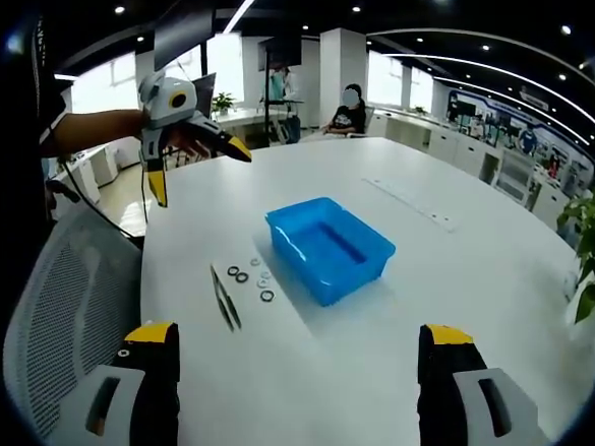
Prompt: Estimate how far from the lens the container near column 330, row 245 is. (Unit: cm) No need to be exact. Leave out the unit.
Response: 35

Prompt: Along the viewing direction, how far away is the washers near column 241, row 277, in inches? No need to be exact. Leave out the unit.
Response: 11

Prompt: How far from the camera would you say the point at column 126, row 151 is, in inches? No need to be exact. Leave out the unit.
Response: 124

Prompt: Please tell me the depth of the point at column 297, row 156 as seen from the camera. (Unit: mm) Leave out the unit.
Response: 749

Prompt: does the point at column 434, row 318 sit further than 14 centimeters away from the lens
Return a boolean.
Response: True

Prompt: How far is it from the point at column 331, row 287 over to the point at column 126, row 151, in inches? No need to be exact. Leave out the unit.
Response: 189

